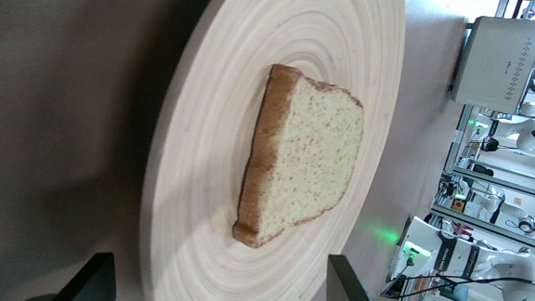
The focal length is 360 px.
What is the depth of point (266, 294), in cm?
28.5
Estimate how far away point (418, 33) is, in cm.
56.7
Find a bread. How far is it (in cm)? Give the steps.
Position in the image: (307, 136)
Edge pixels: (283, 231), (321, 82)
Span in the image = √((321 - 283)² + (231 - 82)²) = 154 px
Physical span ≈ 11.0 cm
Distance = focal length · physical span / span in the image = 360 · 11.0 / 154 = 25.7 cm
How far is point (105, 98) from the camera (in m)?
0.15
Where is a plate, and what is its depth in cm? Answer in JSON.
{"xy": [311, 1], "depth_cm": 21.8}
